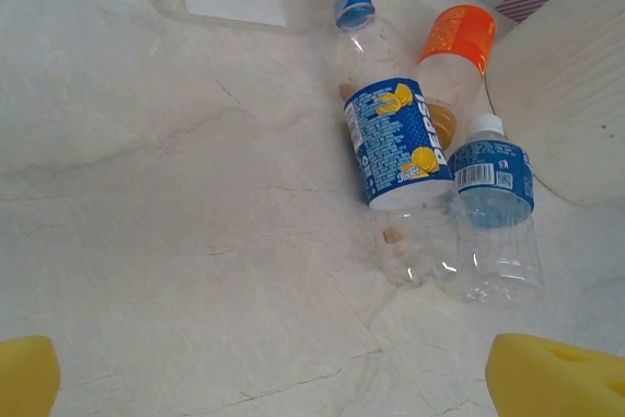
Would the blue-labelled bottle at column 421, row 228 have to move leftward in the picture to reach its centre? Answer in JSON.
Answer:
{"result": "yes"}
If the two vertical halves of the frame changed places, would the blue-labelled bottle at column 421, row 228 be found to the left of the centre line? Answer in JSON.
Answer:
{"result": "yes"}
